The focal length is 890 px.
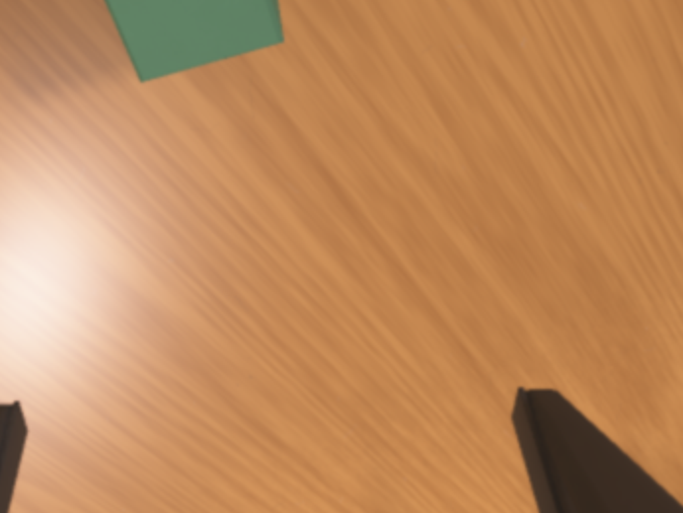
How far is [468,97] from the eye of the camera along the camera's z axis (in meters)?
0.263

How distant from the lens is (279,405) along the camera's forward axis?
348 millimetres

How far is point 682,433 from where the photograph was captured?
38.9 cm

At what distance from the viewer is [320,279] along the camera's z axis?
1.003 ft

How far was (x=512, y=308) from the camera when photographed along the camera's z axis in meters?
0.326

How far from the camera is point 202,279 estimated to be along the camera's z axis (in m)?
0.299

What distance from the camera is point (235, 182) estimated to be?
27.4 centimetres

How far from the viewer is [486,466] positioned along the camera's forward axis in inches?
15.38

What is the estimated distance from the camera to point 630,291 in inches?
12.88
